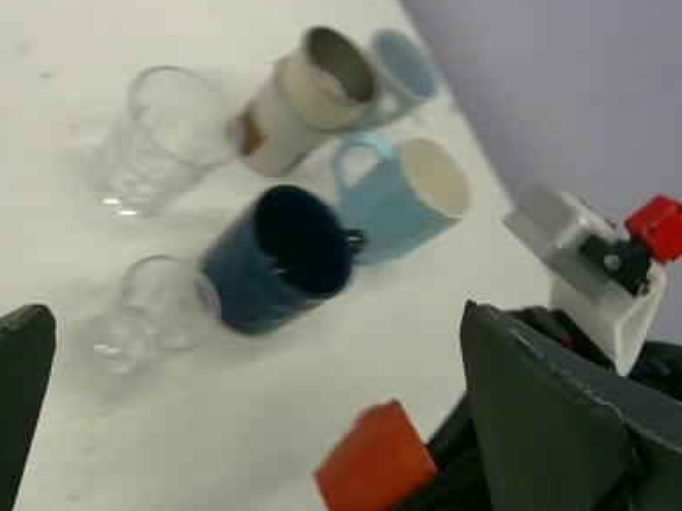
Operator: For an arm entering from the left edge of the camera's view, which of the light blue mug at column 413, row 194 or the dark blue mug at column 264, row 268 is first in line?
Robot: the dark blue mug
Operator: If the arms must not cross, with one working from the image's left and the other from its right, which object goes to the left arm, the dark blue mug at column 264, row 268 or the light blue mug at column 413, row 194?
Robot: the dark blue mug
